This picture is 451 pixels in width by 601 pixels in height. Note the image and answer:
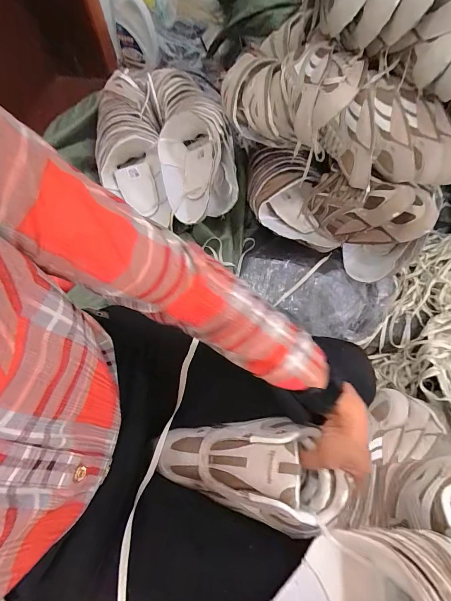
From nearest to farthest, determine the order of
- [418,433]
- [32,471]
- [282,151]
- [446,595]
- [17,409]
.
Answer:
[17,409], [32,471], [446,595], [418,433], [282,151]

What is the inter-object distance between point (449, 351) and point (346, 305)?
0.235 metres

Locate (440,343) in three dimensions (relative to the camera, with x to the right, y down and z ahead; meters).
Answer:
(0.467, 0.094, 0.692)

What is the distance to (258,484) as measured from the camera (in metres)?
0.353

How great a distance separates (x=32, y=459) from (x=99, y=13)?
151.7 cm

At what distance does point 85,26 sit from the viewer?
116.2 centimetres

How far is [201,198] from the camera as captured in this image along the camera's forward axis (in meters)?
0.692

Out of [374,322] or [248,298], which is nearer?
[248,298]

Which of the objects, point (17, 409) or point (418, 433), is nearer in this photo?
point (17, 409)

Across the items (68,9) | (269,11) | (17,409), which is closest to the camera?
(17,409)

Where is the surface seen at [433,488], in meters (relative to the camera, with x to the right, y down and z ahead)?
(0.250, 0.227, 0.382)

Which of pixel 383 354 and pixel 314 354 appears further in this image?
pixel 383 354

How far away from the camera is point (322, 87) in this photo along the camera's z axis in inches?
21.20

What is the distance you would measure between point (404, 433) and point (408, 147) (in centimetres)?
54.8

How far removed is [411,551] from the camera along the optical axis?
298 millimetres

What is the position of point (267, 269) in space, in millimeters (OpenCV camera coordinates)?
(95, -72, 730)

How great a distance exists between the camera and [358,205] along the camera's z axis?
2.101 ft

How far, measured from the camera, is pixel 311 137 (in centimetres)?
60.9

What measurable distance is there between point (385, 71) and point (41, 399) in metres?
0.732

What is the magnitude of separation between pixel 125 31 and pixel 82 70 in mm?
221

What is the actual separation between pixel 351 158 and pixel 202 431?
54.2cm

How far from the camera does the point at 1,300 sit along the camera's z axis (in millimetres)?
176

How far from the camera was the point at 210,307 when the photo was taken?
0.299m
